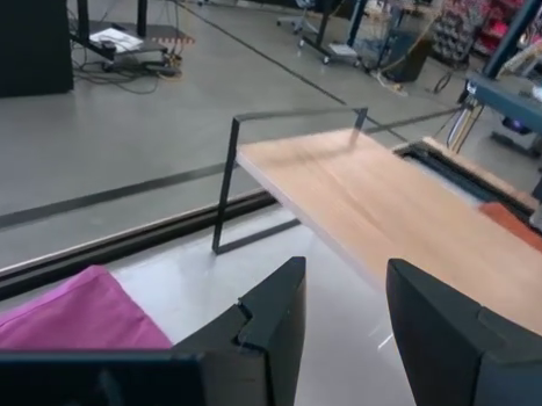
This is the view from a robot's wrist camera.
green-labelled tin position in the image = Not in this picture.
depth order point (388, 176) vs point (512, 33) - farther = point (512, 33)
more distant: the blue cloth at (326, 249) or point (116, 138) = No blue cloth visible.
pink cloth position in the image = (56, 320)
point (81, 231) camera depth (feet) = 5.1
